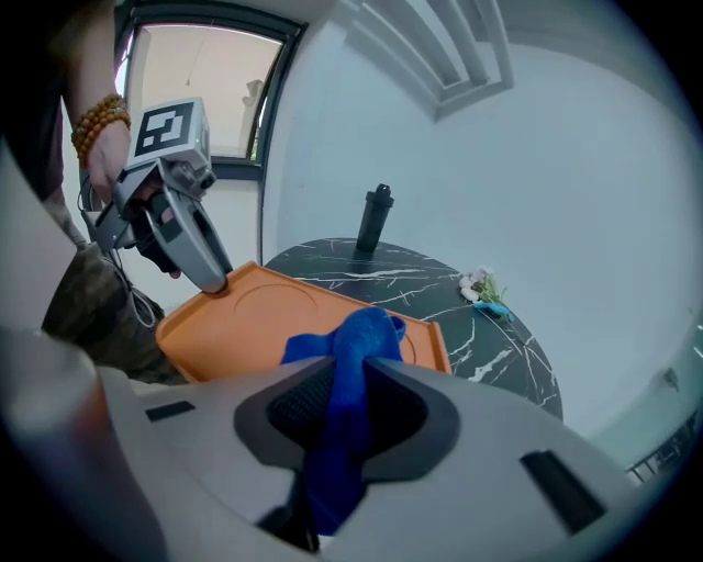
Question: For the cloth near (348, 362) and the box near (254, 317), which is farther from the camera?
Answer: The more distant is the box.

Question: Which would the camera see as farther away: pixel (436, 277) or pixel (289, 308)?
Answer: My answer is pixel (436, 277).

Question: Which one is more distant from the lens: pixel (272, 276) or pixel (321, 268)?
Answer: I think pixel (321, 268).

